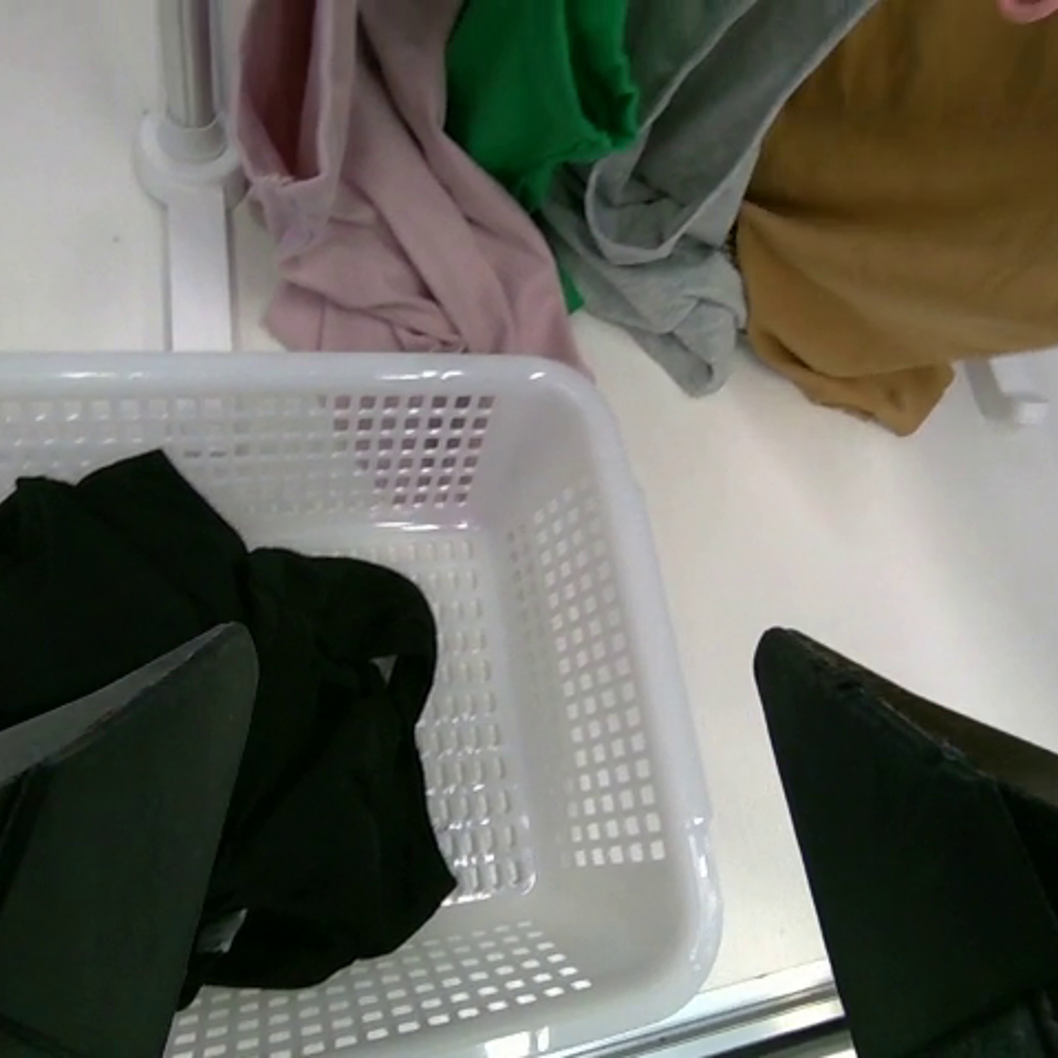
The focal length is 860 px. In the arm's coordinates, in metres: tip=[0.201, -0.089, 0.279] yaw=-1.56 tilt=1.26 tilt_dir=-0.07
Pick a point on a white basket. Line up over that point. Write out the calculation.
White basket: pixel (631, 662)
Spot straight below the gripper: (380, 778)
Gap right in the picture ≈ 0.093 m
Gap up in the picture ≈ 0.045 m
Picture right, in the arm's axes = (cos(yaw), sin(yaw)) = (cos(-1.56), sin(-1.56)) = (0.011, -1.000)
Picture up, in the arm's axes = (-sin(yaw), cos(yaw)) = (1.000, 0.011)
Move = gap right × picture right + gap up × picture up = 0.093 × (0.011, -1.000) + 0.045 × (1.000, 0.011) = (0.046, -0.093) m
New position = tip + move = (0.201, -0.089) + (0.046, -0.093) = (0.247, -0.182) m
Length of the move = √(0.046² + (-0.093)²) = 0.104 m
Lined up to begin with (within 0.02 m)? 0.104 ≥ 0.02, so no
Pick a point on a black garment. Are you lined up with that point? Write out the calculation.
Black garment: pixel (115, 580)
Spot straight below the gripper: (380, 778)
Gap right in the picture ≈ -0.103 m
Gap up in the picture ≈ 0.062 m
Picture right, in the arm's axes = (cos(yaw), sin(yaw)) = (cos(-1.56), sin(-1.56)) = (0.011, -1.000)
Picture up, in the arm's axes = (-sin(yaw), cos(yaw)) = (1.000, 0.011)
Move = gap right × picture right + gap up × picture up = -0.103 × (0.011, -1.000) + 0.062 × (1.000, 0.011) = (0.061, 0.104) m
New position = tip + move = (0.201, -0.089) + (0.061, 0.104) = (0.262, 0.015) m
Length of the move = √(0.061² + 0.104²) = 0.121 m
Lined up (within 0.02 m)? 0.121 ≥ 0.02, so no
